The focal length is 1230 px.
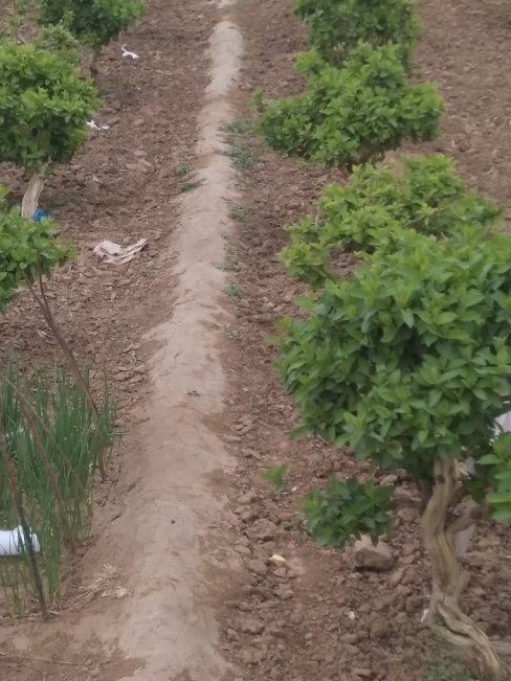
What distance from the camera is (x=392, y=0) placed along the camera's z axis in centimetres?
1105

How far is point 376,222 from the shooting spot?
6.45 metres

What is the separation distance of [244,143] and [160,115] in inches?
54.3

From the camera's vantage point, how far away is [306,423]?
431 cm

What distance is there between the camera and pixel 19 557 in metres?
5.00

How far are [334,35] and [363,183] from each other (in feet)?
14.9

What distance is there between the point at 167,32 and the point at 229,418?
31.6ft

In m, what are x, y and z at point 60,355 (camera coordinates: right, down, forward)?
(-1.14, 0.09, 7.22)

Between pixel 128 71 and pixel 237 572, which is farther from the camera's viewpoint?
pixel 128 71

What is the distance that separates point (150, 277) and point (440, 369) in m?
4.68

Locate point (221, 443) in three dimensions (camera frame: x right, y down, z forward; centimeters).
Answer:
(-18, 53, 634)

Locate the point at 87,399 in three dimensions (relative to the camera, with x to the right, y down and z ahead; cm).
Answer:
(-76, 27, 558)

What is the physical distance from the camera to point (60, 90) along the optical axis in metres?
8.98

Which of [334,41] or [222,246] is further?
[334,41]

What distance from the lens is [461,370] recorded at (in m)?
3.89

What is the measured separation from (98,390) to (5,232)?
1.00 m

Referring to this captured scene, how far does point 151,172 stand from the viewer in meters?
10.5

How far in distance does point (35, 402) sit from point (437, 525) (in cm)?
217

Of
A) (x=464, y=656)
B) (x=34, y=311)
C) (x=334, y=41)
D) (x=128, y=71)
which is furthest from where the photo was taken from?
(x=128, y=71)

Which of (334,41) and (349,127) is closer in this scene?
(349,127)

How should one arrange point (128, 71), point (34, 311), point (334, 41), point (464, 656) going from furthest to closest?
1. point (128, 71)
2. point (334, 41)
3. point (34, 311)
4. point (464, 656)

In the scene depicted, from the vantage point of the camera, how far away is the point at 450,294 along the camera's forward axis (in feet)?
13.1

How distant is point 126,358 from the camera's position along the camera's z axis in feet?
23.8
